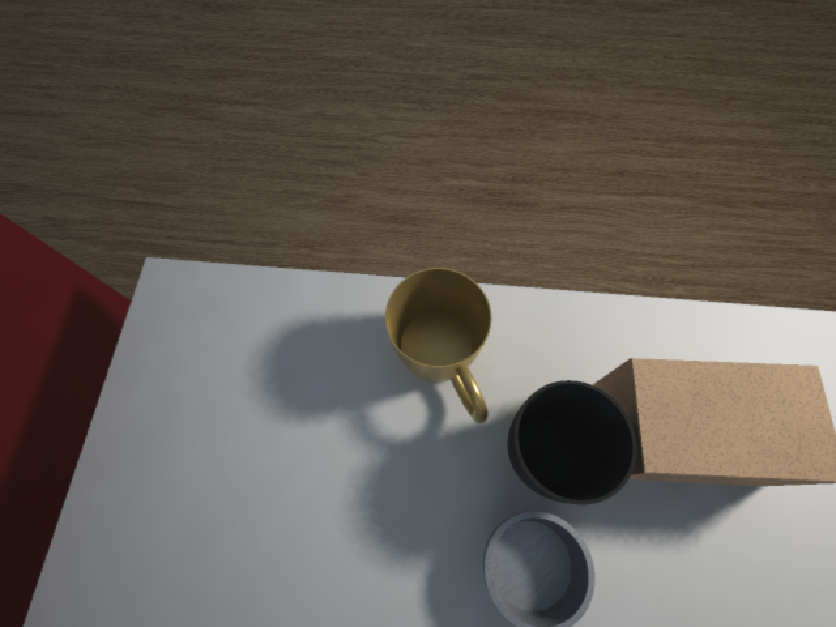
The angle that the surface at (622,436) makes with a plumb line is 2°.
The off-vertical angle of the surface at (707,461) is 90°.
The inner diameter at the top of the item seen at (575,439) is 0.076 meters.
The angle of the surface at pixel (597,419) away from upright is 6°.
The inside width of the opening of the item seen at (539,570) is 0.069 meters.
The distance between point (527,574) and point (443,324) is 0.212 meters.
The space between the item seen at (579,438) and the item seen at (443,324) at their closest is 0.018 meters.
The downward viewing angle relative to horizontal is 69°.
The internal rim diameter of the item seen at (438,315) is 0.078 meters.
